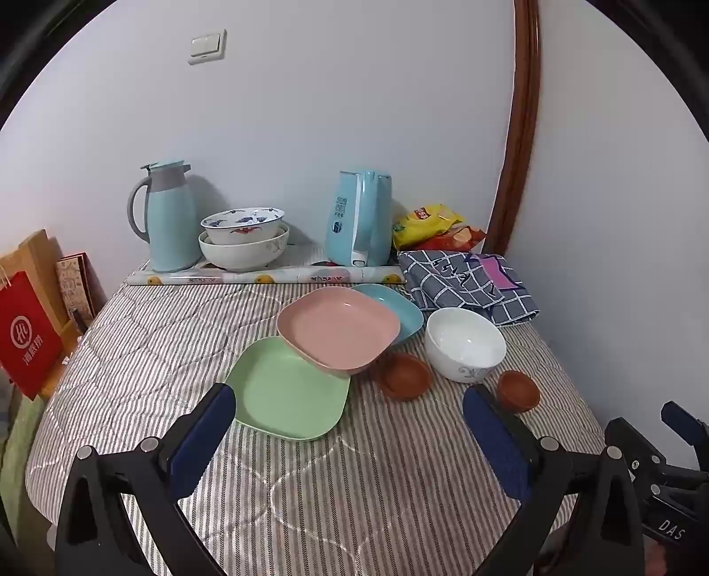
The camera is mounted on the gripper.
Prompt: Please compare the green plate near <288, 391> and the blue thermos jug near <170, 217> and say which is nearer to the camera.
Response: the green plate

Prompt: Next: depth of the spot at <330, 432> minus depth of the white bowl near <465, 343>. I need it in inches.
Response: -4.2 inches

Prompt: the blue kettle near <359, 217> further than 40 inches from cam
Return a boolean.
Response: false

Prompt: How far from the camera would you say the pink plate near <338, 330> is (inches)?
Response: 14.5 inches

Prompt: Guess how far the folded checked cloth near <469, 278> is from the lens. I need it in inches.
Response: 19.9 inches

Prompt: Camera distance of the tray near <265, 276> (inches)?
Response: 19.4 inches

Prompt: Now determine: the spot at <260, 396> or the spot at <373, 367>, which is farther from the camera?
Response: the spot at <373, 367>

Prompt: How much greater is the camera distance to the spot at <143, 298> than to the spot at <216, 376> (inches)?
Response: 4.2 inches

